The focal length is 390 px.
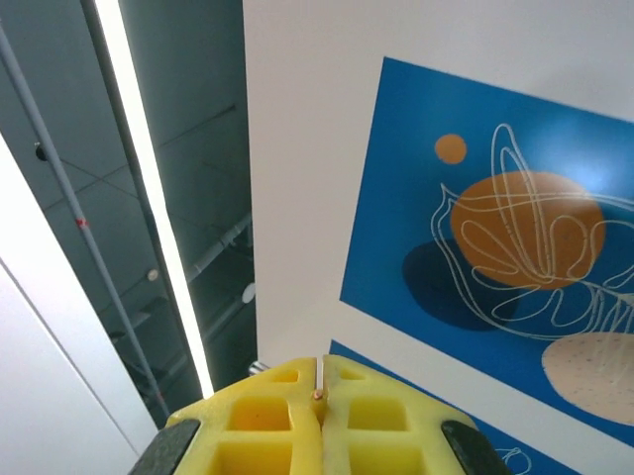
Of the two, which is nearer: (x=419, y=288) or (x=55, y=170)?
(x=419, y=288)

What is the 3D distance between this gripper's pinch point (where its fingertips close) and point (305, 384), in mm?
19

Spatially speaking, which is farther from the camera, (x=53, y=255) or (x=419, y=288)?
(x=53, y=255)

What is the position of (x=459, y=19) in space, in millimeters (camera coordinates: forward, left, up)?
(354, -132, 201)

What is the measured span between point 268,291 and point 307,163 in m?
0.34

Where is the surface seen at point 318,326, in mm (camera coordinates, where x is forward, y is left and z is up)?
(774, -7, -176)

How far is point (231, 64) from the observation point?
329.4 centimetres

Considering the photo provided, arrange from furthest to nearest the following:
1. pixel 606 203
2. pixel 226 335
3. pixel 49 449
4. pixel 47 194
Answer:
pixel 226 335 > pixel 47 194 > pixel 49 449 > pixel 606 203

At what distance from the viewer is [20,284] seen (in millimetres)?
1502

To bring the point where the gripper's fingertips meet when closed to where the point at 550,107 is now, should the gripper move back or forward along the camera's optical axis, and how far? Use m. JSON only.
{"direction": "forward", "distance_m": 0.263}

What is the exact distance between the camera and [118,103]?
61.15 inches

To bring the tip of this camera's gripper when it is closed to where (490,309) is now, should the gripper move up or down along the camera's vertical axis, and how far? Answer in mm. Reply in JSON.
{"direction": "down", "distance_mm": 64}

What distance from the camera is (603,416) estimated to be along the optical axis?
533 mm

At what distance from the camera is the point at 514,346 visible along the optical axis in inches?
21.40

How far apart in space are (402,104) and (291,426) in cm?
41.7

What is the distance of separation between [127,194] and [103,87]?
2.549ft

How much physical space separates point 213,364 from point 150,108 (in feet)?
8.15

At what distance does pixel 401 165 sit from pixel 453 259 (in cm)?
14.6

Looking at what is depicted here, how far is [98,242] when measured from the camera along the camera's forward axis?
9.217ft

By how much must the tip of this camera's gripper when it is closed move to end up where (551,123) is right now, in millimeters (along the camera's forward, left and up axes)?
(270, -221, 142)

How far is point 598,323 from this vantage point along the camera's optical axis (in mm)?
456

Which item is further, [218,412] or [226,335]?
[226,335]

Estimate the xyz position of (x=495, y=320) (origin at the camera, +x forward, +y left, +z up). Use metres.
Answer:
(0.534, -0.249, -0.114)

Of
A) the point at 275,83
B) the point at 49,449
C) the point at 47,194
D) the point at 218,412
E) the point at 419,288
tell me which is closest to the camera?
the point at 218,412

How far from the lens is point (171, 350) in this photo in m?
3.33

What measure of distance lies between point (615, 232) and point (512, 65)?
199 millimetres

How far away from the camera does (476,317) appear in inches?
21.58
